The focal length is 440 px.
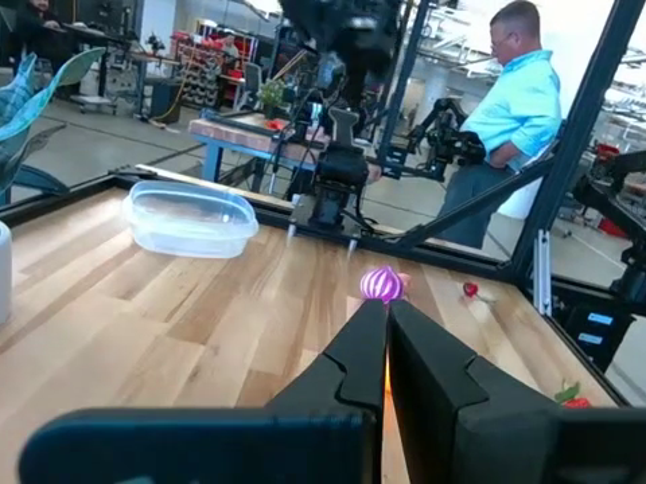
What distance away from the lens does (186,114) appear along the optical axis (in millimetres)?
4379

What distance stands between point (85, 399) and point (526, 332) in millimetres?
528

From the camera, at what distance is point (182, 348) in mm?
375

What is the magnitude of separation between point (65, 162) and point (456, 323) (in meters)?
3.06

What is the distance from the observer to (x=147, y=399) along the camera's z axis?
12.44 inches

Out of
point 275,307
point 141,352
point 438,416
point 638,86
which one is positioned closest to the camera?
point 438,416

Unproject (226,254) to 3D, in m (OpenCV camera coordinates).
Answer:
(-0.123, 0.017, 0.573)

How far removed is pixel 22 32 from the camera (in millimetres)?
3865

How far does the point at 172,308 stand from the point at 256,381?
0.411 ft

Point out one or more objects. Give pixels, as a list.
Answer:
- blue shirt (518, 100)

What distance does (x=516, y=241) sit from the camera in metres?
0.85

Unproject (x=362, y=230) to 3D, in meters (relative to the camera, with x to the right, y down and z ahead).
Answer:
(0.071, -0.020, 0.772)

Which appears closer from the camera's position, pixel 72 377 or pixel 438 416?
pixel 438 416

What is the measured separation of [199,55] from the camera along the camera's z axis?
4.20 m

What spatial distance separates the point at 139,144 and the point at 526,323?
3795mm

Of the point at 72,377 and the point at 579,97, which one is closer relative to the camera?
the point at 72,377

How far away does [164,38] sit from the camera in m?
4.21

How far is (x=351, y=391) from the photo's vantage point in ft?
0.20
